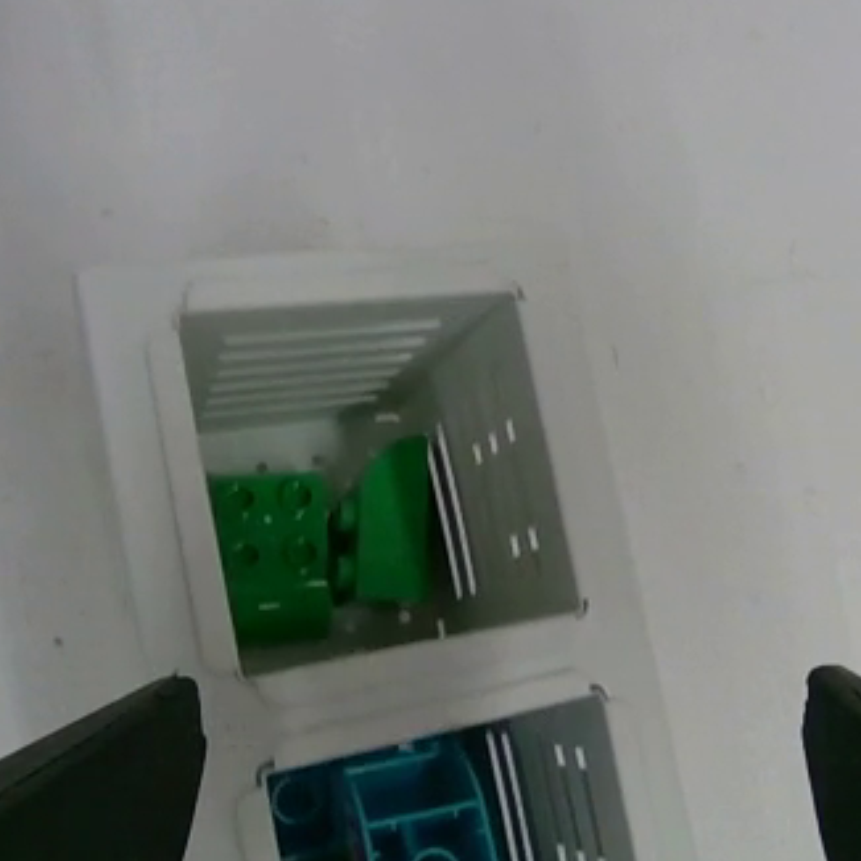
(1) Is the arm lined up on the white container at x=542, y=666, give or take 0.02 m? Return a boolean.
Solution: false
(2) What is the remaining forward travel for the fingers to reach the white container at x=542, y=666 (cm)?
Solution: 4.6 cm
